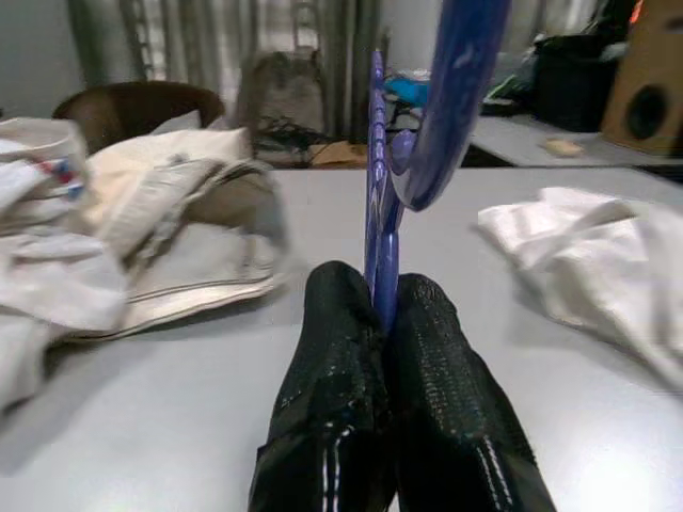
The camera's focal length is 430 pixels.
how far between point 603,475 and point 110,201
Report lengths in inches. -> 15.3 in
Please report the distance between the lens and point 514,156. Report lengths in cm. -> 88.0 cm
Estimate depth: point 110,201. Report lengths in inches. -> 14.0 in
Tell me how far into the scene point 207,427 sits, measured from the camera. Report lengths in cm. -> 25.6 cm
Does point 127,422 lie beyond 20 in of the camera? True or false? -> False
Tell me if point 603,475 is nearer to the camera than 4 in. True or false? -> False
